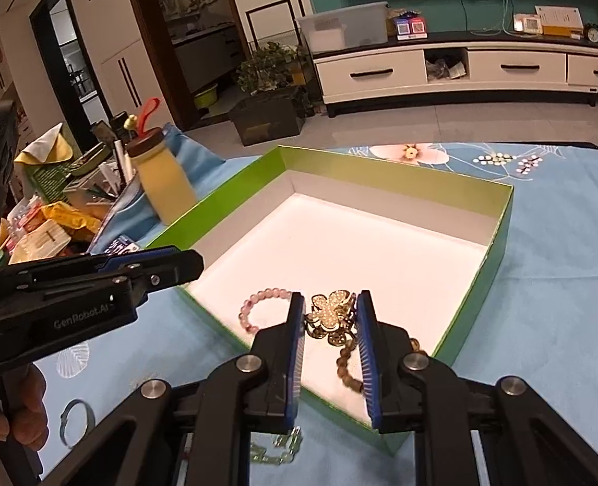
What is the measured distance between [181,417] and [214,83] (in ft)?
11.738

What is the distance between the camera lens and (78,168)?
51.3 centimetres

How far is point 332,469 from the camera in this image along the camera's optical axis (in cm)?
17.0

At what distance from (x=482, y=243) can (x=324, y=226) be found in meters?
0.167

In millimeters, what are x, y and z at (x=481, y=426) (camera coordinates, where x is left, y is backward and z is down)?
(-43, -61, 47)

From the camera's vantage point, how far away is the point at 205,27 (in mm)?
3252

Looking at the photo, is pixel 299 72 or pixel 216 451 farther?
pixel 299 72

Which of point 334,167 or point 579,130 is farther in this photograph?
point 579,130

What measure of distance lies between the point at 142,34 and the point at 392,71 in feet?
6.560

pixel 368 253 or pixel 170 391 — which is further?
pixel 368 253

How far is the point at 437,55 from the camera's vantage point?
142.8 cm

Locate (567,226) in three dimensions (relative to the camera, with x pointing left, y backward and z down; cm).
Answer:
(-26.6, -23.7, -1.1)

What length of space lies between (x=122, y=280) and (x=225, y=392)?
0.071 metres

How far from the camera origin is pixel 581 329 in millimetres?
167

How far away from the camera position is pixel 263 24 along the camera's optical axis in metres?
1.718

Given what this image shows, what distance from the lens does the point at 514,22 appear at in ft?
3.993

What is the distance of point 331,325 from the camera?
12.3cm

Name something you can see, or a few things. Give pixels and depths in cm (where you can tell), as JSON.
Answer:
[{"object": "sparkly butterfly brooch", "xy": [331, 315], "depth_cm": 12.5}, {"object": "brown bead bracelet", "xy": [346, 358]}, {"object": "green bracelet", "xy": [280, 441]}, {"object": "yellow bottle", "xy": [166, 186], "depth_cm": 43.1}, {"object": "pink bead bracelet", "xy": [260, 308]}, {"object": "shallow green box", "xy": [495, 246], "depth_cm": 18.8}]
